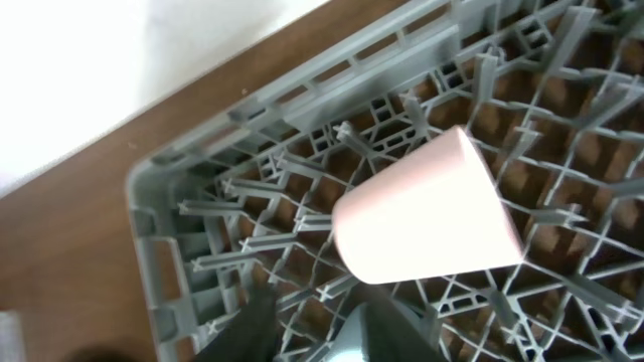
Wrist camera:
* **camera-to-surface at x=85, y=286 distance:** 48 cm.
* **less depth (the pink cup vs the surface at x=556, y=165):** The pink cup.
